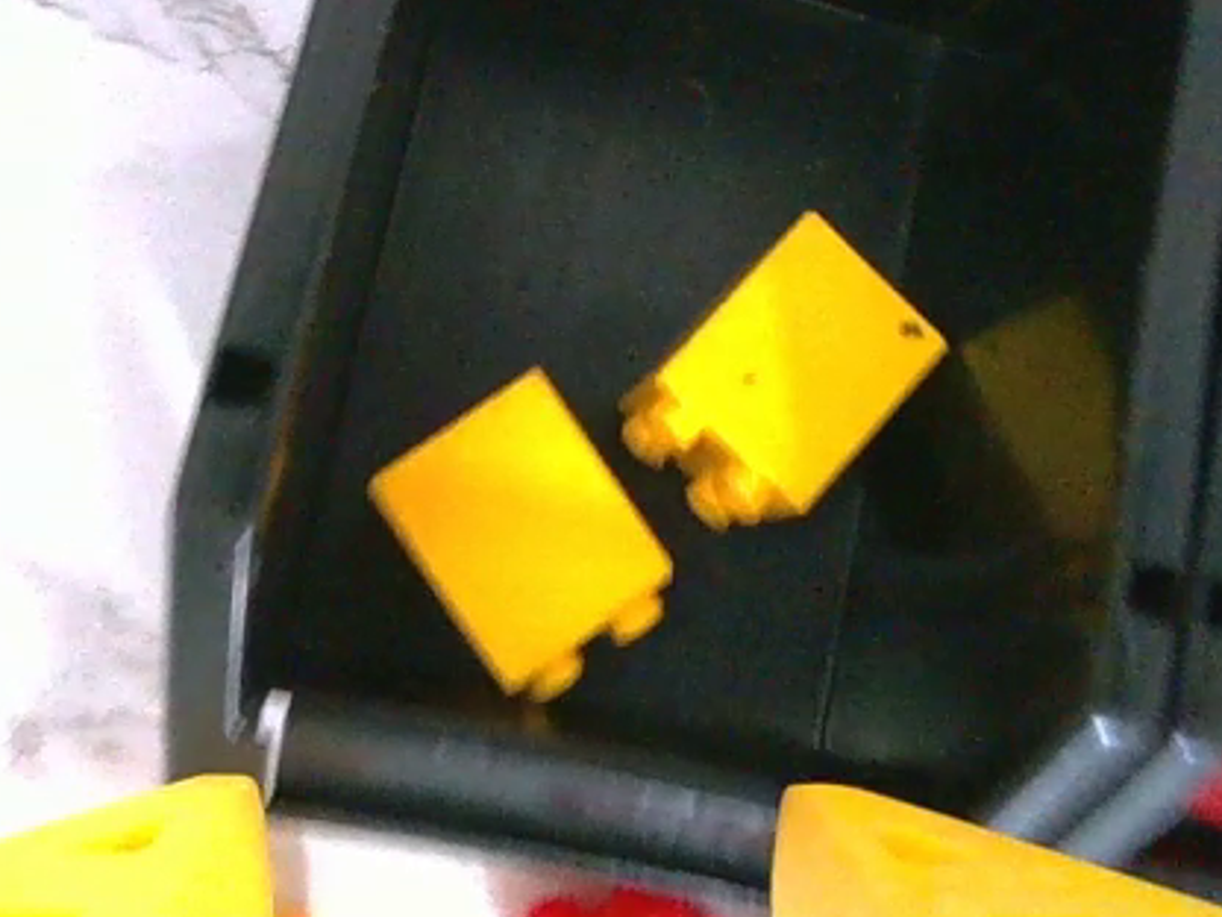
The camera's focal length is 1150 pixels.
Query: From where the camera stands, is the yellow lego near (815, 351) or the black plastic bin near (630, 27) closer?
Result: The yellow lego.
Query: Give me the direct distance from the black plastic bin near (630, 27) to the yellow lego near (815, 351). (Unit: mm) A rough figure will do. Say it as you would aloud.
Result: Eighty millimetres.
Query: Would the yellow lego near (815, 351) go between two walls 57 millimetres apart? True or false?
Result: True.
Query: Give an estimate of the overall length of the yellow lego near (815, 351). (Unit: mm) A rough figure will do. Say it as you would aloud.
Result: Forty-six millimetres.
